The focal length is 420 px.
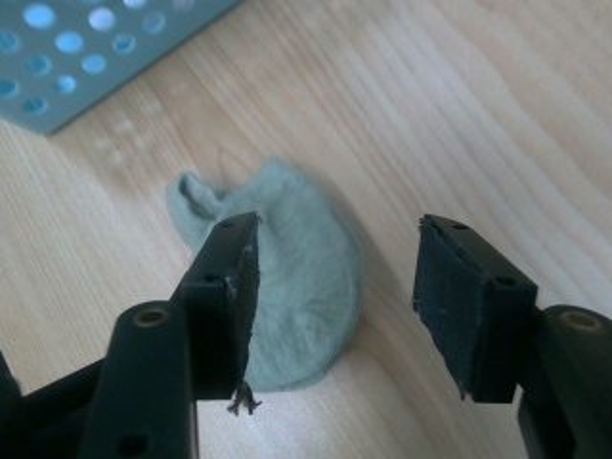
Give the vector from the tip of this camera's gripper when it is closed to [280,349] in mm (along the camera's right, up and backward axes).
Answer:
(-16, -39, -46)

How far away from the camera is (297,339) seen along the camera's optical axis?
0.519ft

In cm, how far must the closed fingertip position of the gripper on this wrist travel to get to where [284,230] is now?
5.5

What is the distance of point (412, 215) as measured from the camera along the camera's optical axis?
165 millimetres

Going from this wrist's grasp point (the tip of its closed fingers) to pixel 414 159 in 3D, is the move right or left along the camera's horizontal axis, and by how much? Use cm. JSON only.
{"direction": "right", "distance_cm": 3.7}

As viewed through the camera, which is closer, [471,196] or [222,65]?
[471,196]

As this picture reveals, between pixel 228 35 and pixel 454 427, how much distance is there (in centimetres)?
18.6

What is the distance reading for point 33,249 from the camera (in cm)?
18.0

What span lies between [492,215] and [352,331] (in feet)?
0.230

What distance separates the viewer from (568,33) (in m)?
0.171

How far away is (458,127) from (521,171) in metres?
0.030

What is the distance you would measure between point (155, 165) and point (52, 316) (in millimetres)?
78

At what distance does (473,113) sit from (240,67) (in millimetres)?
101

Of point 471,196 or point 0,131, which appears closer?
point 471,196

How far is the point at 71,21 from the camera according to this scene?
145 mm

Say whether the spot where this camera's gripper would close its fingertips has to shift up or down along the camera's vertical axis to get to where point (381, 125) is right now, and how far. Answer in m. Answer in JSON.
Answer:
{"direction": "up", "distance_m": 0.050}

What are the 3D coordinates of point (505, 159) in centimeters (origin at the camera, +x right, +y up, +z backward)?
(7.9, 2.8, -16.5)

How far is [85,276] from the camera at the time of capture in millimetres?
176

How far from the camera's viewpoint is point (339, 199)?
16.9 centimetres

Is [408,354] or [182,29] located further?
[182,29]

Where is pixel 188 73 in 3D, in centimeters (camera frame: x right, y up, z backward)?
(-5.3, 7.1, -18.6)

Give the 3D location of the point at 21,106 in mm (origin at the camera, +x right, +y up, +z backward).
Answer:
(-115, 50, -164)

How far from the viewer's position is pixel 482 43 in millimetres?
174

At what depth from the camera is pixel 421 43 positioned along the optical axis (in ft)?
0.581

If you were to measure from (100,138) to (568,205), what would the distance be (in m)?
0.198
